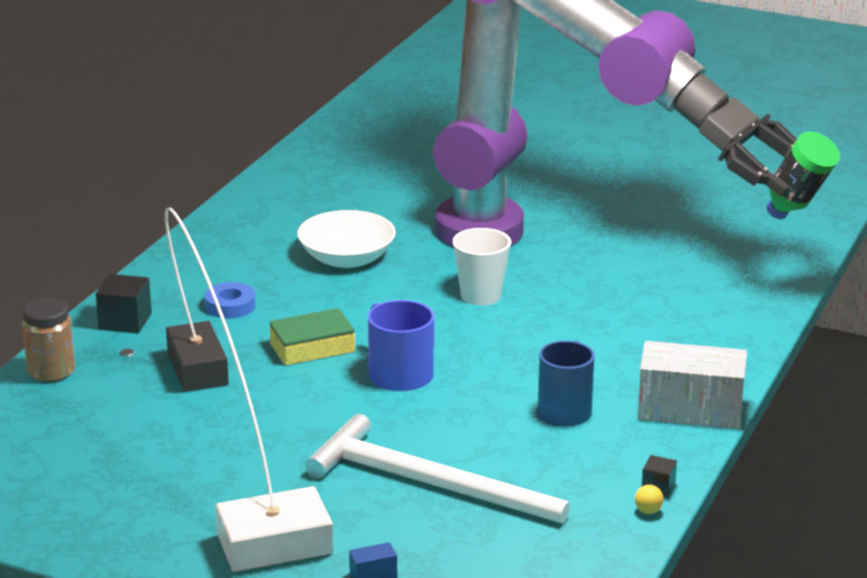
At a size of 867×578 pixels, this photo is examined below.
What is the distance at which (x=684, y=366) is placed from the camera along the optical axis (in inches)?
99.13

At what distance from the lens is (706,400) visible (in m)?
2.52

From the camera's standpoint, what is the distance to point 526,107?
338.8 centimetres

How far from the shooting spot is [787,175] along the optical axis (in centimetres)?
268.9

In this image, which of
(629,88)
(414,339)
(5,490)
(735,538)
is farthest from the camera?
(735,538)

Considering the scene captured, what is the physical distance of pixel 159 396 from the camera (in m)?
2.59

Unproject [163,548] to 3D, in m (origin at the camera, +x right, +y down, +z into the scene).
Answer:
(-0.300, 0.288, 2.309)

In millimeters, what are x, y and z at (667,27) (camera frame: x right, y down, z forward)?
(311, -347, 2759)

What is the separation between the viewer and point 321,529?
2279mm

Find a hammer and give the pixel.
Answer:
(428, 472)

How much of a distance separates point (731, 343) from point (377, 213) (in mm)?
603

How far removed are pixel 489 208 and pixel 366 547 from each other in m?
0.80

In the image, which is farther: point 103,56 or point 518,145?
point 103,56

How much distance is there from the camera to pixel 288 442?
8.207 feet

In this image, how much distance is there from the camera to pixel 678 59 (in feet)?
8.98

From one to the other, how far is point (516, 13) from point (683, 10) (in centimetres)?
104.4

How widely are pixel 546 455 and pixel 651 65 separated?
56.7cm

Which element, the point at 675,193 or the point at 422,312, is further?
the point at 675,193
